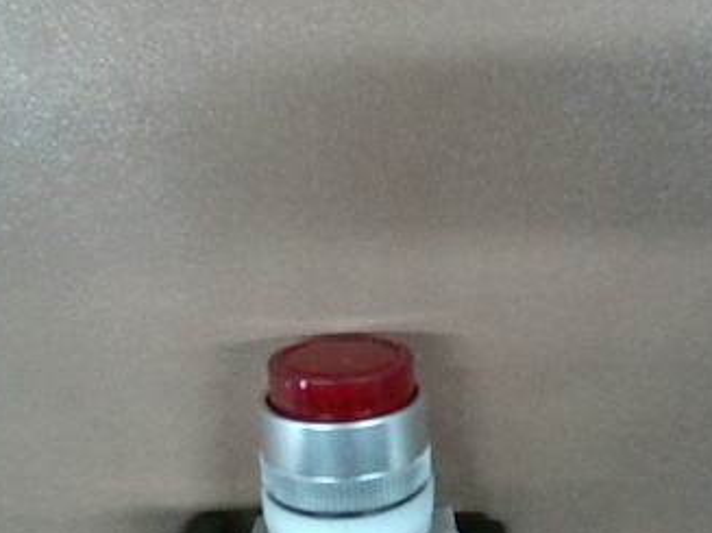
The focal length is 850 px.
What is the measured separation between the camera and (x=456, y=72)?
0.459 ft

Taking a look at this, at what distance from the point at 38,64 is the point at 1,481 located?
7.6cm

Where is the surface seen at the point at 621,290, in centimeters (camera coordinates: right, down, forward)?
(4.7, 0.4, 14.7)

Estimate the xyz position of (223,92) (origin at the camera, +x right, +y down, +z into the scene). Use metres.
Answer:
(-0.022, -0.029, 0.142)

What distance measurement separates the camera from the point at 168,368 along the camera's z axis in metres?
0.152

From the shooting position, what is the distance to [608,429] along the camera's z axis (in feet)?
0.500

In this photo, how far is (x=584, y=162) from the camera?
14.2cm

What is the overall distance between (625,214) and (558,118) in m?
0.020

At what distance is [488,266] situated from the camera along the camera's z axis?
0.481 feet

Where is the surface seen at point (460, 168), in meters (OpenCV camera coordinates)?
(0.018, -0.017, 0.143)

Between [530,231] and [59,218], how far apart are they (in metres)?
0.081

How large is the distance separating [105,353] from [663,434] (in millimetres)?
102

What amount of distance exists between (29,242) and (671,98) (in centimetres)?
11.2

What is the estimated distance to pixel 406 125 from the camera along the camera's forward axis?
0.465 feet

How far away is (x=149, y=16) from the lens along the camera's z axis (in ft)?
0.457

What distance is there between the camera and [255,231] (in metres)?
0.146

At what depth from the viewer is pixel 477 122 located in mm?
142

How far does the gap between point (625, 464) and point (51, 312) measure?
4.23 inches
